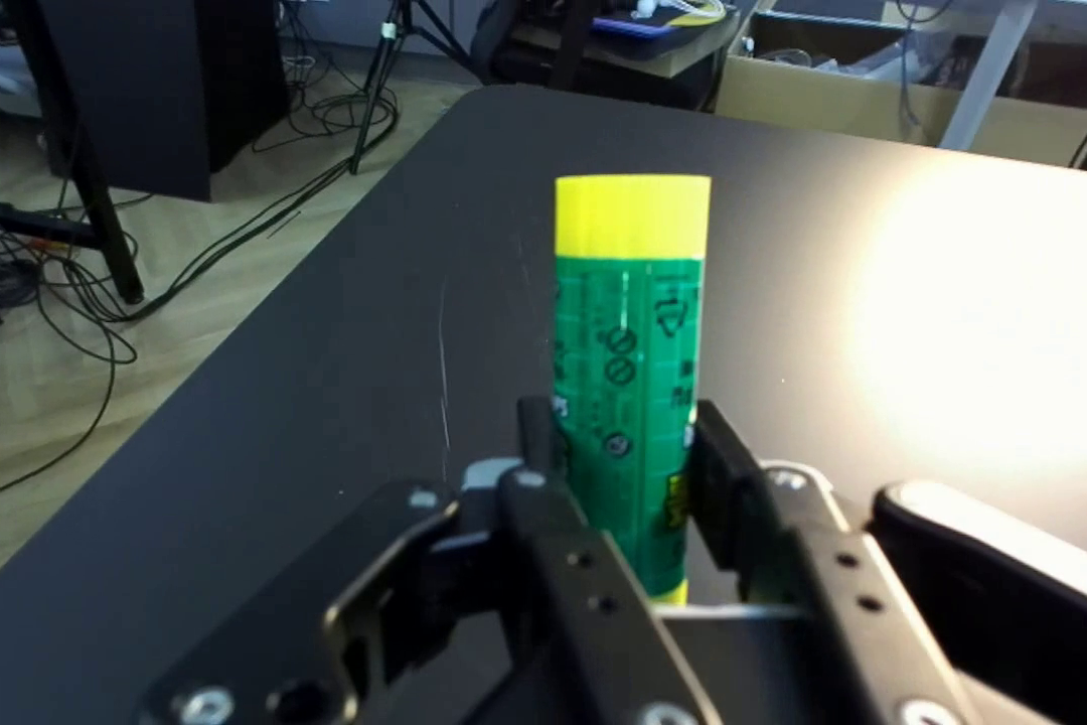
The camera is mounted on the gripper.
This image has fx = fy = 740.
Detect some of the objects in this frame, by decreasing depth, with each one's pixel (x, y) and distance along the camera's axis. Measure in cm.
black tripod: [398, 25], 231.1 cm
black cabinet: [166, 93], 200.3 cm

